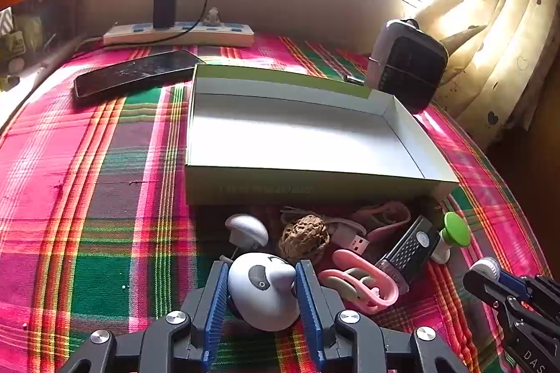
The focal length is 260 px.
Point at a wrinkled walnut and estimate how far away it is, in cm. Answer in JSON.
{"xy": [305, 238], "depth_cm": 13.4}
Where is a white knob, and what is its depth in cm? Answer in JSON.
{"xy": [247, 230], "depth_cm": 13.2}
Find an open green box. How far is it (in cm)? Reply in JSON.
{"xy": [303, 188], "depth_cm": 16.2}
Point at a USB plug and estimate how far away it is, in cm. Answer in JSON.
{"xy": [357, 242], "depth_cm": 15.8}
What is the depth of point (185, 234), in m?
0.15
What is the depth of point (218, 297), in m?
0.09
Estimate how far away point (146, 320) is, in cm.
11.3
